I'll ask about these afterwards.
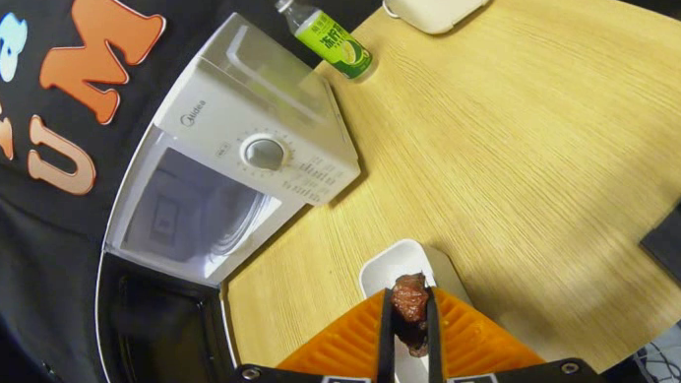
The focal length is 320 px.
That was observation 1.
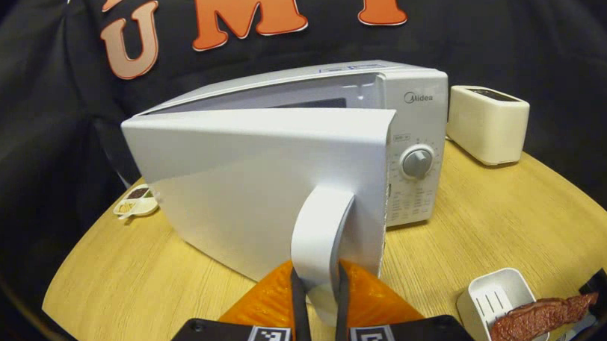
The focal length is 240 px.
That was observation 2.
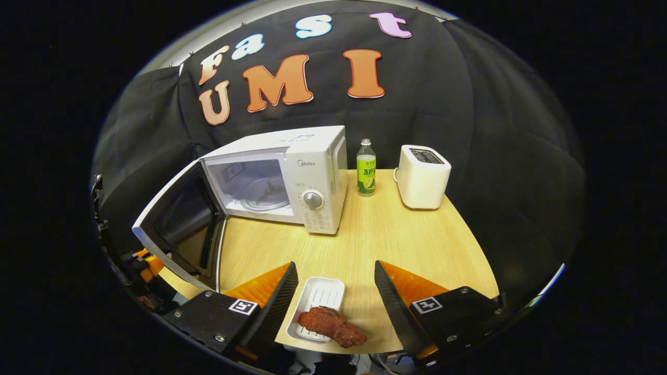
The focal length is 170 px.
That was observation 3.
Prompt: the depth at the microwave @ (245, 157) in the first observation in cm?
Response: 30.1 centimetres

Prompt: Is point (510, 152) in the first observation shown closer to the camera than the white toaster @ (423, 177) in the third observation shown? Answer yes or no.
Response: yes

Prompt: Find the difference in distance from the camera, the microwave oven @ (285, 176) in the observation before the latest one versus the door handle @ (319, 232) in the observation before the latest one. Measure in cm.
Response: 2.8 centimetres

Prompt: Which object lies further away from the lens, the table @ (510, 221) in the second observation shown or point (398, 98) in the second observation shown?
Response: the table @ (510, 221) in the second observation shown

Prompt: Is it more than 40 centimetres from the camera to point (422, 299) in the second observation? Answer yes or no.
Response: no

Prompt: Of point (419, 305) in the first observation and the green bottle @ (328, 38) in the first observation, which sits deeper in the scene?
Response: the green bottle @ (328, 38) in the first observation

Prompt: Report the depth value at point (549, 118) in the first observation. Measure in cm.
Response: 22.3 centimetres

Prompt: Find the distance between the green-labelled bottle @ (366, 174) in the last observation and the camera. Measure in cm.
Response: 52.9 centimetres

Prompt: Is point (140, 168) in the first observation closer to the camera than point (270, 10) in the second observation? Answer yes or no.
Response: yes

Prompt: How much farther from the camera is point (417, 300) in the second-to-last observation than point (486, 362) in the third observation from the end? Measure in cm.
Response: 13.9 centimetres

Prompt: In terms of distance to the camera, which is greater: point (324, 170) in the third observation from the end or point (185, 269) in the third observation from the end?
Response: point (185, 269) in the third observation from the end

